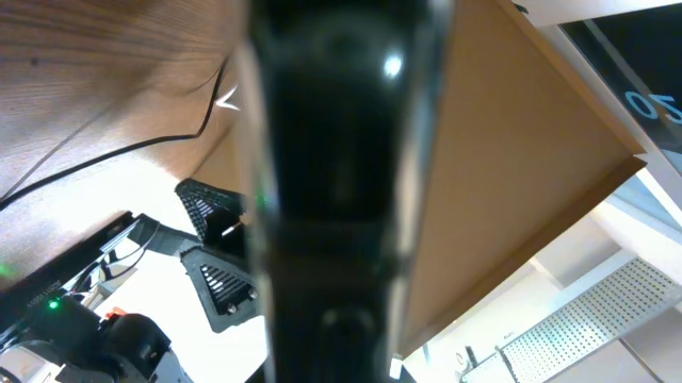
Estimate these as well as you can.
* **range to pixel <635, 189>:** 119.3 cm
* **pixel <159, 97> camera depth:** 31.8 cm
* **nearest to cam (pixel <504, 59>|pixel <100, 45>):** pixel <100, 45>
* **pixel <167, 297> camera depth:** 228.1 cm
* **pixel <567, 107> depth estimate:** 82.0 cm
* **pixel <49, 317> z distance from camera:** 38.9 cm
